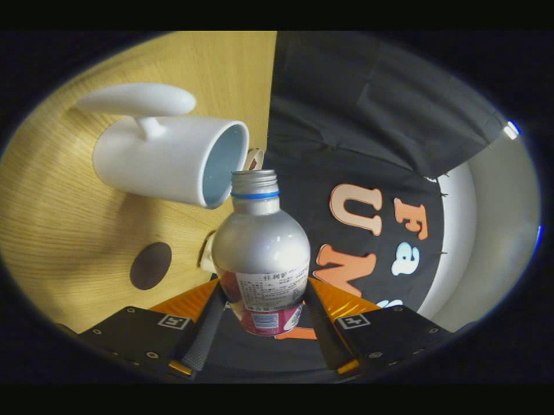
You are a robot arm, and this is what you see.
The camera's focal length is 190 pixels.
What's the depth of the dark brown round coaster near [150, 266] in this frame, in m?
About 0.219 m
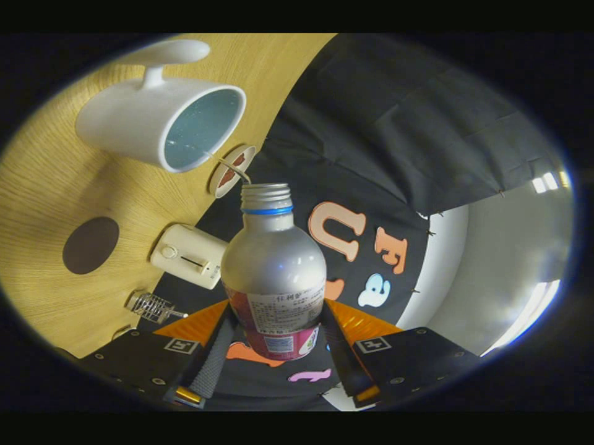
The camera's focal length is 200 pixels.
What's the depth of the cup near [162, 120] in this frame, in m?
About 0.051 m
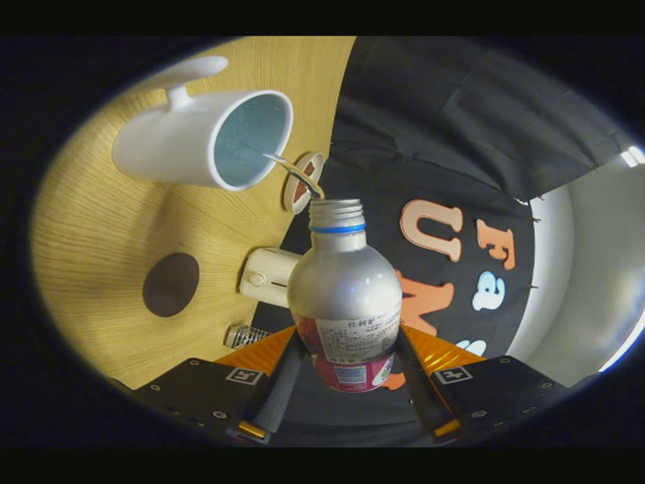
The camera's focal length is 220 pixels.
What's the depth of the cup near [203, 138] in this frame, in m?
About 0.062 m
